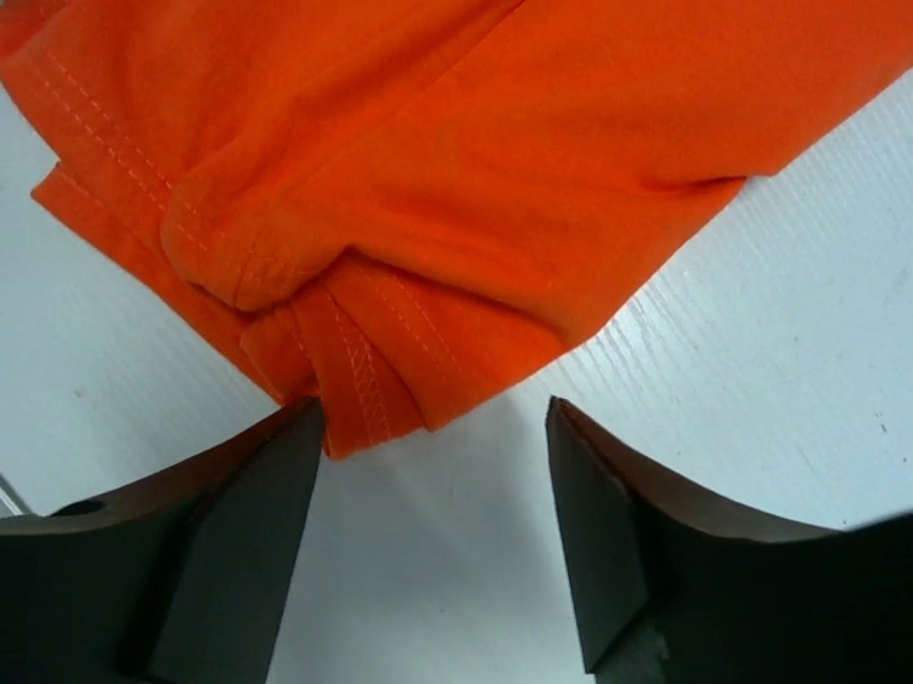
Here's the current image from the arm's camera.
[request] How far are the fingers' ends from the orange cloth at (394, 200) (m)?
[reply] Estimated at 0.059 m.
